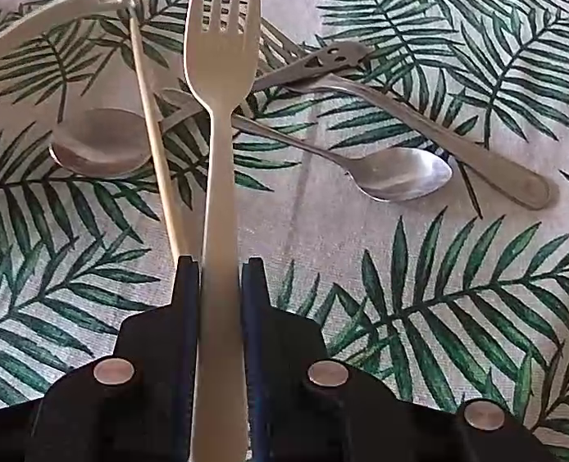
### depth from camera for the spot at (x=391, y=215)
approximately 20.7 cm

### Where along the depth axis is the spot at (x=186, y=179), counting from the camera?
approximately 21.7 cm

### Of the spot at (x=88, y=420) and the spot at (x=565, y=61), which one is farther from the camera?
the spot at (x=565, y=61)

